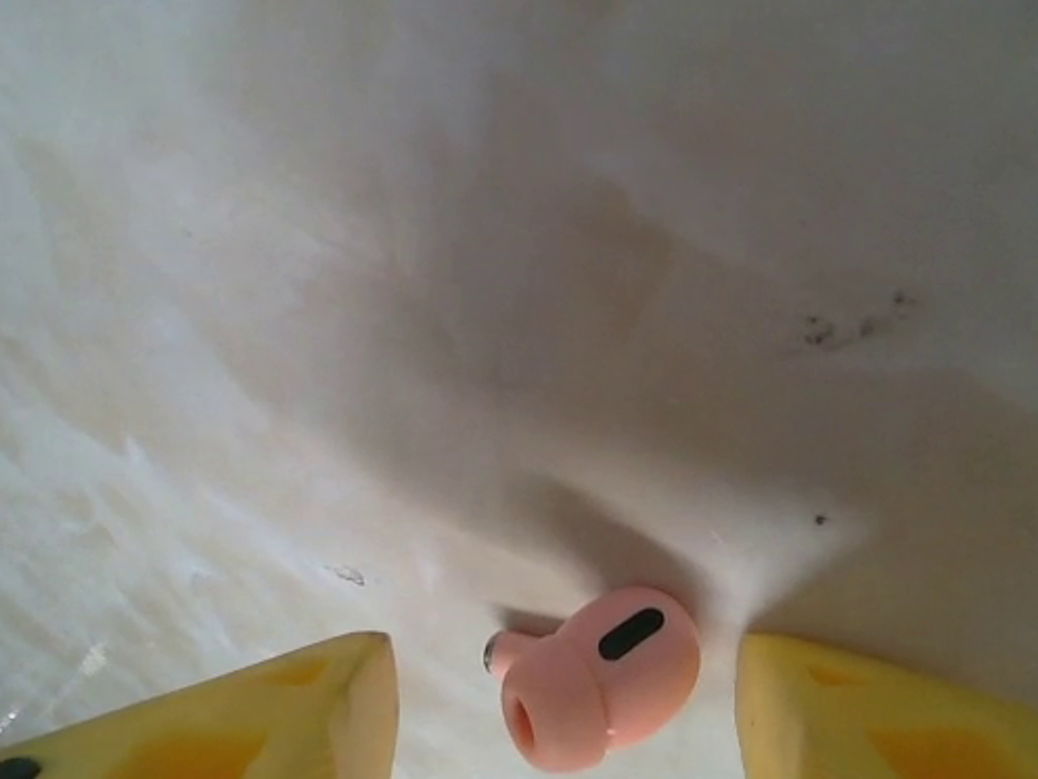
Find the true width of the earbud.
15 millimeters
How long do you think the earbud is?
23 millimeters
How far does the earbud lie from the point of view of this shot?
85 millimeters
